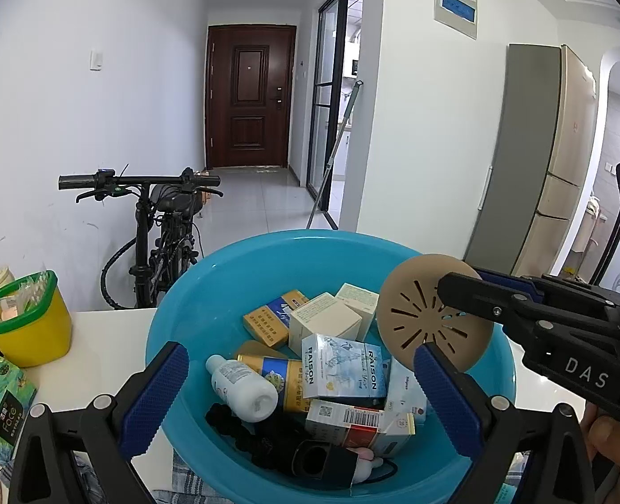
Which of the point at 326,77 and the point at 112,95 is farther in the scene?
the point at 326,77

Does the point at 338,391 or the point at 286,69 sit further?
the point at 286,69

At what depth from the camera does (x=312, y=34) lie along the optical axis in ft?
7.64

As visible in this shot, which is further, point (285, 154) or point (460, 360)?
point (285, 154)

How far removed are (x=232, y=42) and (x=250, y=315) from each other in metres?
4.04

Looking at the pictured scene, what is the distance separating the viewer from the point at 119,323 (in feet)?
1.02

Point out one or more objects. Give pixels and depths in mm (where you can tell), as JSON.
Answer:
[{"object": "tan round slotted disc", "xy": [417, 320], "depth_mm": 155}, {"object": "bicycle", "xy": [159, 230]}, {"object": "blue plastic basin", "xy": [195, 302], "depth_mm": 258}, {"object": "white bottle", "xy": [241, 386], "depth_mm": 188}, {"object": "gold can", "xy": [273, 371], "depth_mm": 243}]

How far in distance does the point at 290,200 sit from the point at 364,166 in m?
1.60

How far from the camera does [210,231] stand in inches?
86.70

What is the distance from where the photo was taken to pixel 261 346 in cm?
28.8

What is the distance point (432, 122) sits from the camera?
1.30 meters

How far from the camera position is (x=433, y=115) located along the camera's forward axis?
128.1 cm

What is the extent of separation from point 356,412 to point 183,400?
0.14m

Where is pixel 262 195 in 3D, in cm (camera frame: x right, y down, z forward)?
(-53.6, -64.1, 301.9)

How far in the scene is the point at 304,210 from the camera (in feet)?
8.88

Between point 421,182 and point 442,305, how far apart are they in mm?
1537

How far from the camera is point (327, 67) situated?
2253 millimetres

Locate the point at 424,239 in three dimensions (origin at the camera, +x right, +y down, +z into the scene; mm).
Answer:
(772, -88, 1721)
